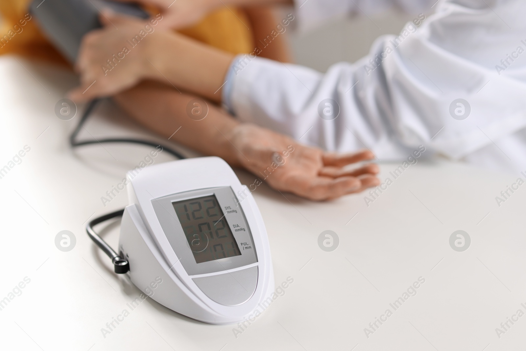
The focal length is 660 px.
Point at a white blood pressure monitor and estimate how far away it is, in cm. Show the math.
Position in the image: (196, 240)
Edges: (149, 166), (247, 316)
Size in pixels = sqrt((247 - 149)^2 + (316 - 166)^2) = 179 px
Physical size ≈ 12.8 cm
Distance = focal length * physical size / size in pixels = 660 * 12.8 / 179 = 47.2 cm
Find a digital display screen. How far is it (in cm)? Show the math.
Position in the image: (206, 229)
Edges: (188, 200), (224, 258)
Size in pixels = sqrt((224 - 188)^2 + (258 - 200)^2) = 68 px
Physical size ≈ 5.0 cm
Distance = focal length * physical size / size in pixels = 660 * 5.0 / 68 = 48.5 cm
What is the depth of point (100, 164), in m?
0.622
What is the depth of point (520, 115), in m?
0.590
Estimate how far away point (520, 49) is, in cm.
58.3
